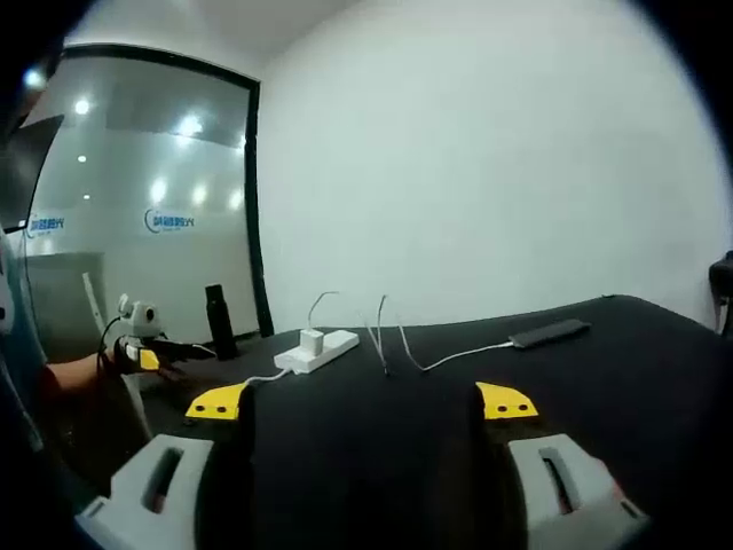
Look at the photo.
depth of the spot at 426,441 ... 0.184 meters
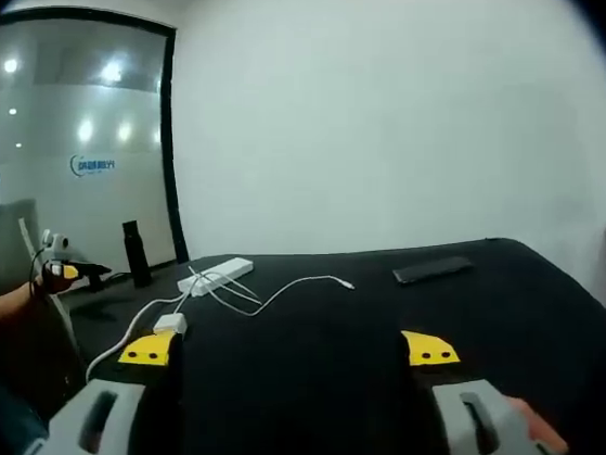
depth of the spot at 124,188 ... 0.851 meters
